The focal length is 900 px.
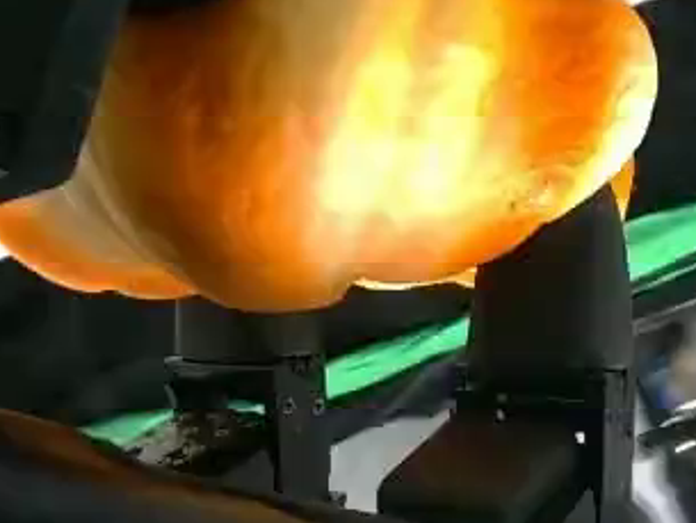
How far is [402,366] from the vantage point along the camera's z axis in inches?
36.41

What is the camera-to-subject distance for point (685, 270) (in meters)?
1.16

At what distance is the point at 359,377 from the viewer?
36.37 inches

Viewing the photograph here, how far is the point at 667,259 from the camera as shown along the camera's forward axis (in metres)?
0.92

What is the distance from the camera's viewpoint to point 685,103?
81.0 cm

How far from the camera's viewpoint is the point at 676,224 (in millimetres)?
828

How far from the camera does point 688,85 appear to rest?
0.81 metres

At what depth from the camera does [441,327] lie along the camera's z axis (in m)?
0.80

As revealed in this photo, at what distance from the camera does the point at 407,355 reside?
87.0 cm
